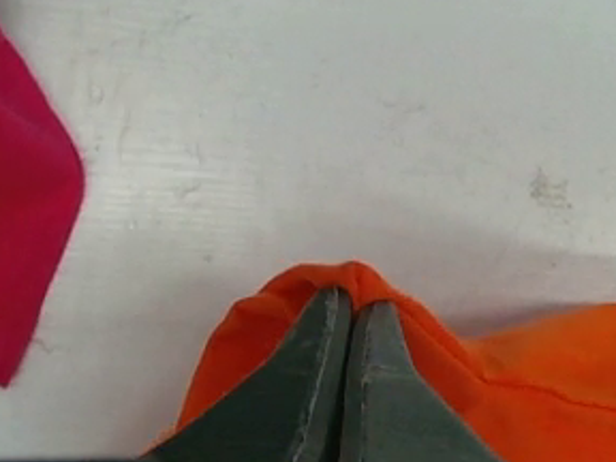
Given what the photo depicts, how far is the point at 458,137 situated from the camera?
30.9cm

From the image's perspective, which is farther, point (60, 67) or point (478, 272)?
point (478, 272)

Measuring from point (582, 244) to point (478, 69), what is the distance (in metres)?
0.08

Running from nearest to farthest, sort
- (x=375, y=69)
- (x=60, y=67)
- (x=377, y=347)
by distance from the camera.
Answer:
1. (x=377, y=347)
2. (x=60, y=67)
3. (x=375, y=69)

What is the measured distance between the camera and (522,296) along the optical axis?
312mm

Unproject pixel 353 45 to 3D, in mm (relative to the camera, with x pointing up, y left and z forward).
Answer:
(66, -17, 301)

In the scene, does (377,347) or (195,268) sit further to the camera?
(195,268)

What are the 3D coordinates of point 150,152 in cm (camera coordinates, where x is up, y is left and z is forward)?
(2.6, 5.2, 28.6)

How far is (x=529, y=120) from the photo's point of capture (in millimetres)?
314

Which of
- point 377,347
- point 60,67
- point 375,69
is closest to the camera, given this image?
point 377,347

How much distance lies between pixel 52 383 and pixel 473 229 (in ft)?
0.51

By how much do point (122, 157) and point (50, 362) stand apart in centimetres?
7.0

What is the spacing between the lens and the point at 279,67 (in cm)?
29.6

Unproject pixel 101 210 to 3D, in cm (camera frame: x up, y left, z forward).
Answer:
(0.7, 6.7, 28.2)

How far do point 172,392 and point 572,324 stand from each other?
14.9 centimetres

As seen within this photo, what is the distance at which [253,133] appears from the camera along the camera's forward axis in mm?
293

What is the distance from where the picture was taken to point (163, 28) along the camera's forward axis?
0.943 feet

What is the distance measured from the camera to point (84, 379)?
0.28 m

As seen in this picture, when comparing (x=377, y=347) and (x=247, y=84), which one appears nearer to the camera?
(x=377, y=347)

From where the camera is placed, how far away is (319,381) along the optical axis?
0.331 feet

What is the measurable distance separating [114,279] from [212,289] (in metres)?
0.03

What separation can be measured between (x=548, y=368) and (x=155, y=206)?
156mm

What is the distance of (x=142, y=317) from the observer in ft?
0.93
